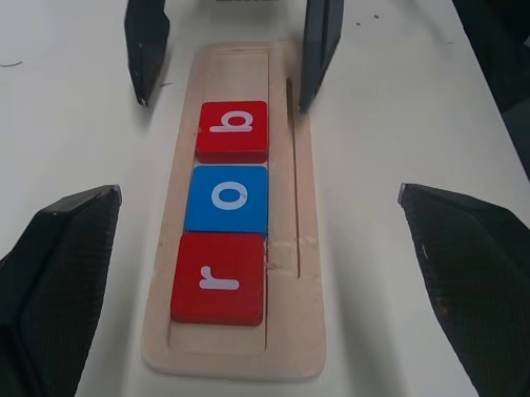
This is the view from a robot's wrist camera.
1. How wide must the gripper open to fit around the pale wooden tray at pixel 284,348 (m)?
0.064 m
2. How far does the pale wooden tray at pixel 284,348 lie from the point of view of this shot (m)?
0.142 m
